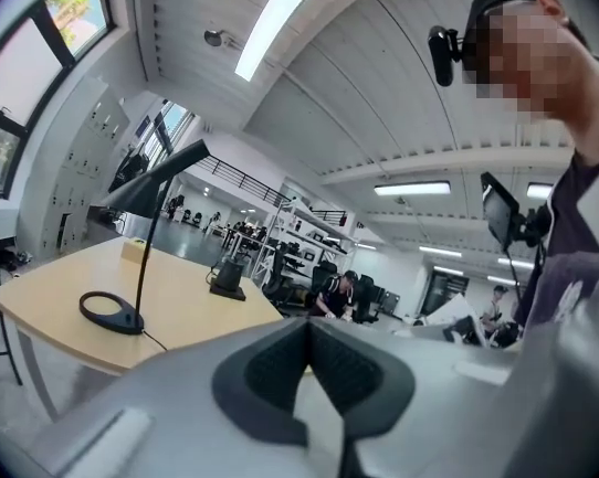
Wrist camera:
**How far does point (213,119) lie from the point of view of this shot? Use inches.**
88.4 inches

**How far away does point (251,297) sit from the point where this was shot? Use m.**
0.960 metres

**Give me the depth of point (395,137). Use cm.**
173.2 centimetres

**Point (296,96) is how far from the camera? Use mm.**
1686 millimetres

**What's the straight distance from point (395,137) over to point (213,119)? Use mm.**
2783 millimetres

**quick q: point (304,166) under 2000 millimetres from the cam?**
No

